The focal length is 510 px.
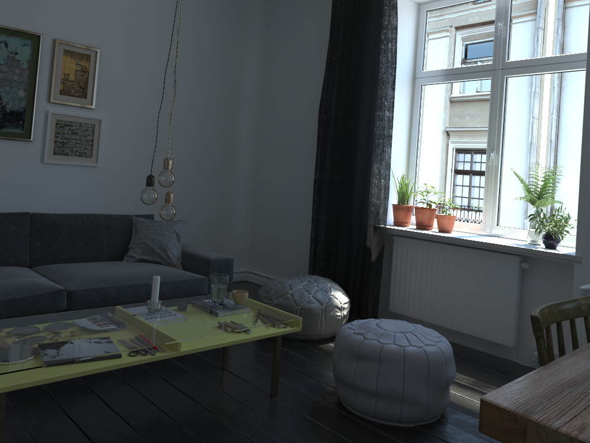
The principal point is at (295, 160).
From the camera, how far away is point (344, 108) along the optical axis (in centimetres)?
430

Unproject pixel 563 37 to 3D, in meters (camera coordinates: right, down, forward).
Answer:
(1.93, -0.89, 3.66)

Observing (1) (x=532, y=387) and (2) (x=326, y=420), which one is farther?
(2) (x=326, y=420)

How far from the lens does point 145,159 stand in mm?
4474

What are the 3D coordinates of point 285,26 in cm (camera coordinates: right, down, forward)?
(-10, -137, 517)

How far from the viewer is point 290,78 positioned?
16.6ft

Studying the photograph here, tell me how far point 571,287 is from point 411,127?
1892 mm

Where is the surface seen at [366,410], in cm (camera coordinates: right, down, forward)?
(33, 116, 236)

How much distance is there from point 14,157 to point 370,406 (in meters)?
3.04

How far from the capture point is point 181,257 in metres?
3.85

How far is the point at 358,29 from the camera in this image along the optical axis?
4.25 metres

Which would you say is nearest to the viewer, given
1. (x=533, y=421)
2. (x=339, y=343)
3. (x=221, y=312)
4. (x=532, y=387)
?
(x=533, y=421)

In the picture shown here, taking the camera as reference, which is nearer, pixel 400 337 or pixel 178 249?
pixel 400 337

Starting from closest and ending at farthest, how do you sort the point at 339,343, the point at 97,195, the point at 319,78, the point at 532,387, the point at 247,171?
the point at 532,387
the point at 339,343
the point at 97,195
the point at 319,78
the point at 247,171

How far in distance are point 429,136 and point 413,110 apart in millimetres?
295

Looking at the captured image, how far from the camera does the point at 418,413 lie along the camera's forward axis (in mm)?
2309

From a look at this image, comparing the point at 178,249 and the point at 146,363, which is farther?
the point at 178,249

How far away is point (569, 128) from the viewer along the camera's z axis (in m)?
3.58

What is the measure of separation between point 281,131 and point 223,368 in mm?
2682

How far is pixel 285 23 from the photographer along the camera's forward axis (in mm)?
5173

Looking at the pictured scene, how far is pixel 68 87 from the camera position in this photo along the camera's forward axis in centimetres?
401

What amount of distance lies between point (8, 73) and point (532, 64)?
3.88m

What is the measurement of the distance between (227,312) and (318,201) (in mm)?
7007
